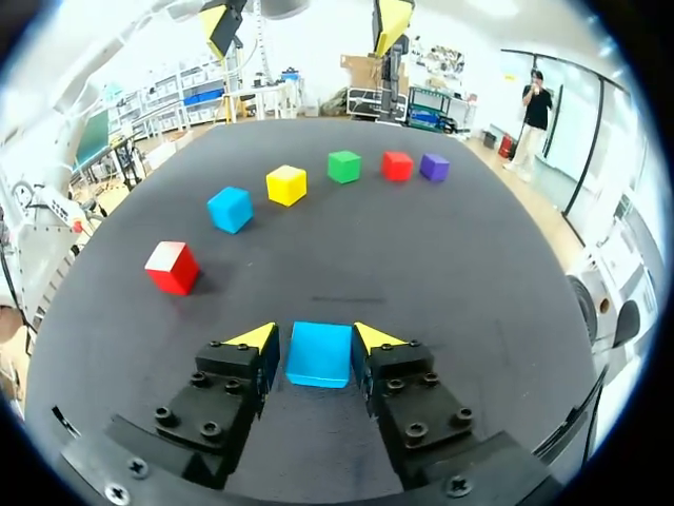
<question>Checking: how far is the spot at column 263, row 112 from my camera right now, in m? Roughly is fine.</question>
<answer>Approximately 2.45 metres.</answer>
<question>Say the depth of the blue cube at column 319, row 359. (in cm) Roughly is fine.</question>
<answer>Approximately 10 centimetres.</answer>
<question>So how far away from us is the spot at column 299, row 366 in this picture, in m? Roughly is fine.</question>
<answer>Approximately 0.09 metres.</answer>
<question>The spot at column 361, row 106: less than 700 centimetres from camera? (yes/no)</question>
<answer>Yes.</answer>
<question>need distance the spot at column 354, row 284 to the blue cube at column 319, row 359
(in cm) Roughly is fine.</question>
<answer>Approximately 8 centimetres.</answer>
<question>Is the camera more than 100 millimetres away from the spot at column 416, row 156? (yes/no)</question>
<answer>Yes.</answer>
